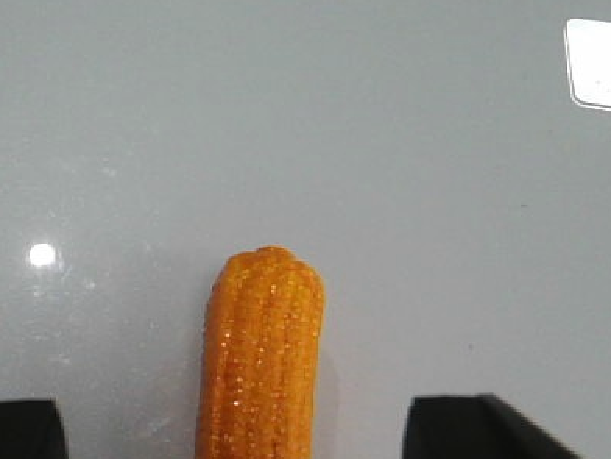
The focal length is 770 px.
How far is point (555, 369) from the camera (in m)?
0.328
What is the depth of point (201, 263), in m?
0.345
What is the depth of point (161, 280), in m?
0.339
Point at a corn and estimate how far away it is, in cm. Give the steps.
Pixel: (268, 297)
Endpoints: (196, 434), (309, 443)
Apparent size = √((309 − 196)² + (443 − 434)²) = 113 px
Physical size ≈ 4.0 cm
Distance = focal length × physical size ÷ apparent size = 770 × 4.0 ÷ 113 = 27.3 cm
